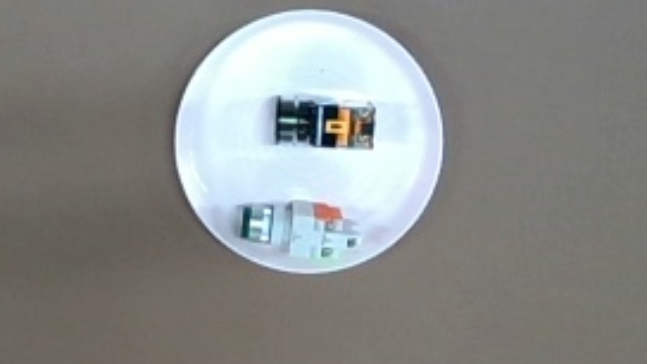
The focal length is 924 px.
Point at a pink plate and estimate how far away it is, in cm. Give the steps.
Pixel: (313, 89)
Edge pixels: (174, 141), (443, 141)
Size in pixels = 443 − 174 = 269 px
Actual size ≈ 18.8 cm
Depth = focal length × actual size ÷ size in pixels = 924 × 18.8 ÷ 269 = 64.6 cm
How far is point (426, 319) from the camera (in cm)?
66.4
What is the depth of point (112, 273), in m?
0.672
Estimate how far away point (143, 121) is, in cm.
66.1
